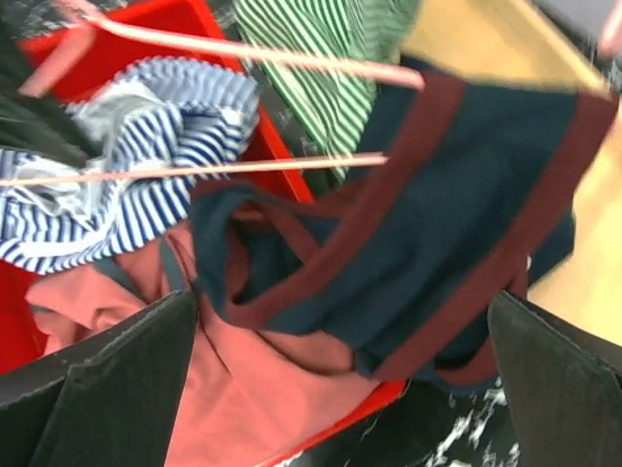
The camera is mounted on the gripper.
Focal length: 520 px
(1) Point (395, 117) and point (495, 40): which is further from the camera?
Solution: point (495, 40)
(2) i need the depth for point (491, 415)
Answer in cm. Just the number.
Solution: 46.6
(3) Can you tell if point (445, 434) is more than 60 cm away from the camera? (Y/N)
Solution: N
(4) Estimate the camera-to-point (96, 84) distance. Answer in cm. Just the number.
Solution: 55.5
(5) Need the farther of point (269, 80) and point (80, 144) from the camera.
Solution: point (269, 80)
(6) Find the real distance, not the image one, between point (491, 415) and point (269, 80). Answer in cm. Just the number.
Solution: 41.6
